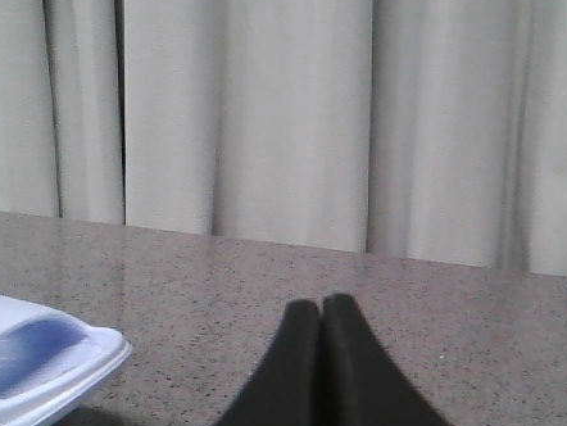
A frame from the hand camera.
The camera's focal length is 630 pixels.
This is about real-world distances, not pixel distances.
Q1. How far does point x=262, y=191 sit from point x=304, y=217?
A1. 6.0 cm

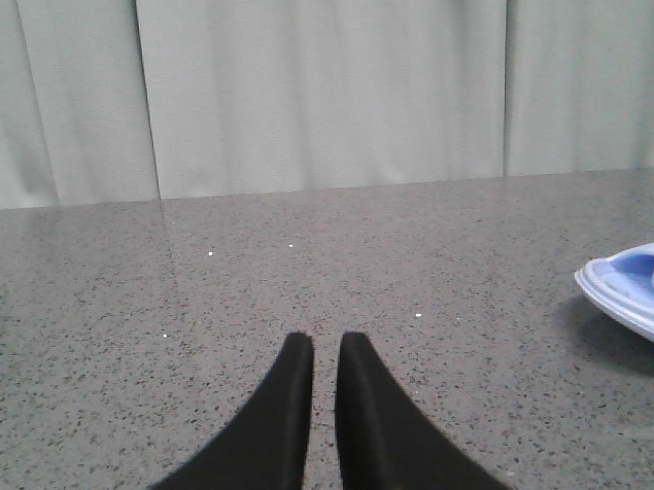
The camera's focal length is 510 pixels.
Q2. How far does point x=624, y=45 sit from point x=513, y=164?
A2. 19.5 cm

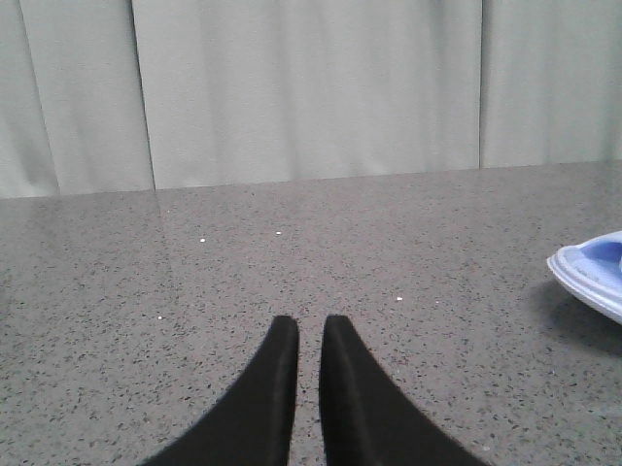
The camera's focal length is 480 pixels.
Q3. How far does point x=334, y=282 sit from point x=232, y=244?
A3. 12.6 cm

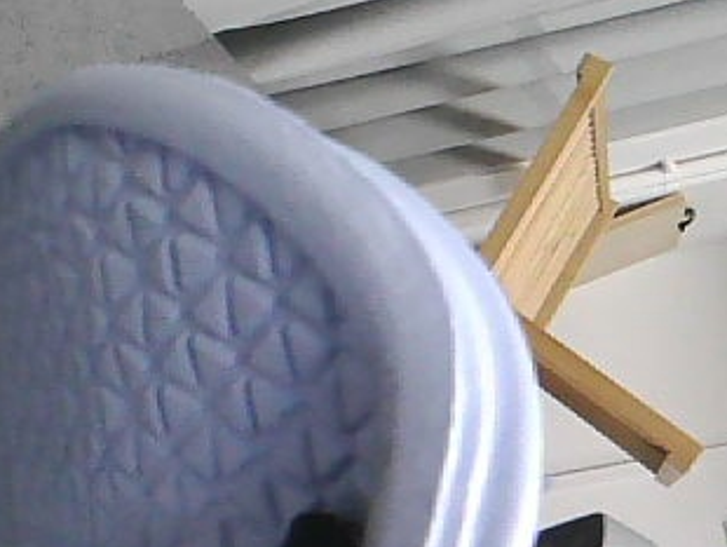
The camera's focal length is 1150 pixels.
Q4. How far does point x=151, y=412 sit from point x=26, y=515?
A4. 4.0 cm

